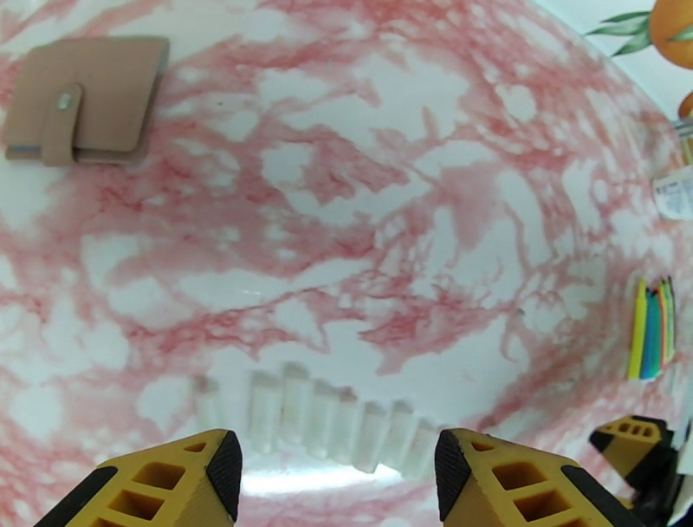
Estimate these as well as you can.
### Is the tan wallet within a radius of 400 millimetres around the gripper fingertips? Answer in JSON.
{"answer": true}

